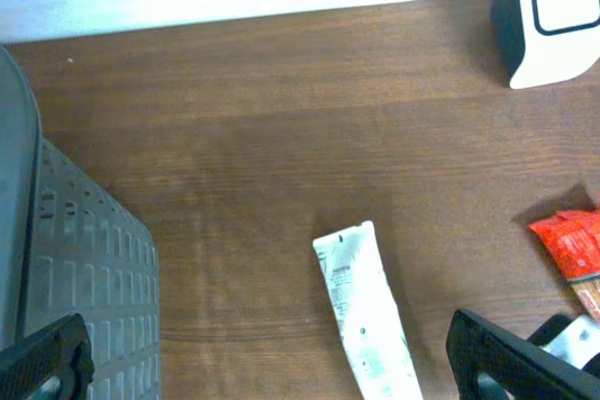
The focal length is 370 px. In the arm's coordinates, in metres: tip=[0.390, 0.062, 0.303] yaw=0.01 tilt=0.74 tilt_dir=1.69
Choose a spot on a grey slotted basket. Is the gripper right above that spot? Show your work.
Grey slotted basket: at (34, 252)
Where the gripper would land: (299, 315)
Gap right in the image ≈ -0.102 m
Gap up in the image ≈ 0.027 m
Image right, in the arm's axes = (cos(yaw), sin(yaw)) = (cos(0.01), sin(0.01)) = (1.000, 0.010)
Image up, in the arm's axes = (-sin(yaw), cos(yaw)) = (-0.010, 1.000)
Move = gap right × image right + gap up × image up = -0.102 × (1.000, 0.010) + 0.027 × (-0.010, 1.000) = (-0.102, 0.026) m
Goal = tip + move = (0.390, 0.062) + (-0.102, 0.026) = (0.288, 0.088) m
Distance to move = √((-0.102)² + 0.026²) = 0.105 m
Lined up (within 0.02 m)? 0.105 ≥ 0.02, so no
